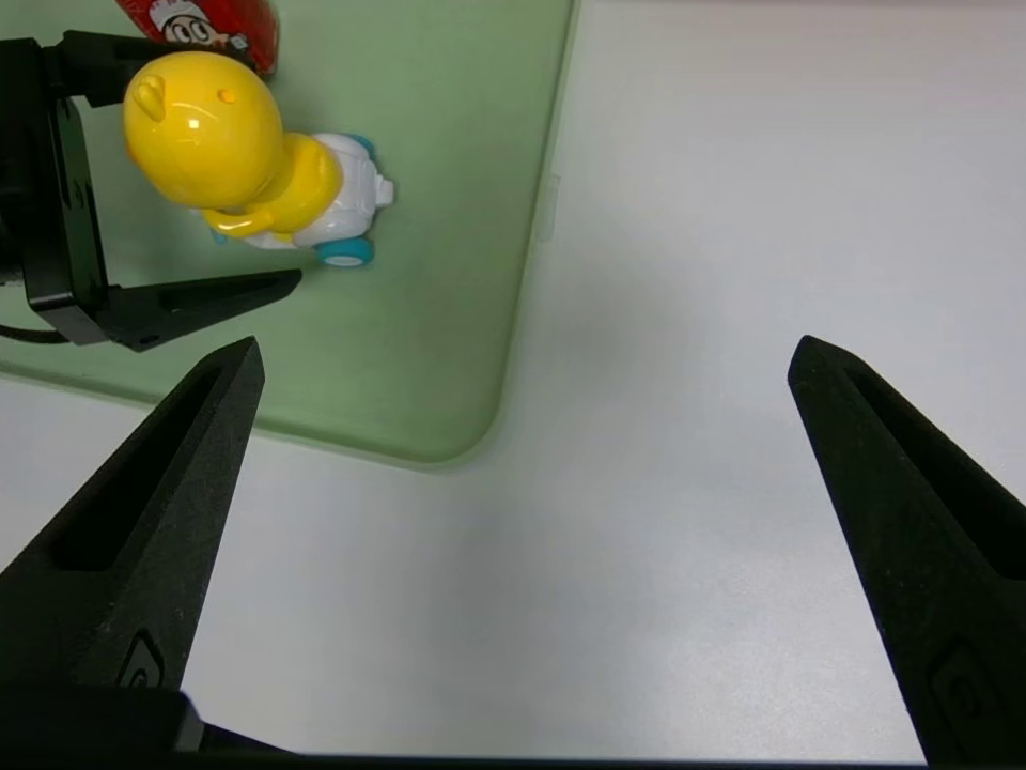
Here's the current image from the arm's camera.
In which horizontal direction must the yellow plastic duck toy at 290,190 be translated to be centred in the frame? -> Right.
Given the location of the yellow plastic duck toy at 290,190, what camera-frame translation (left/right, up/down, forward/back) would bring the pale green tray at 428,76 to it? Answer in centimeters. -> Left by 5.3 centimetres, down by 6.9 centimetres, back by 5.0 centimetres.
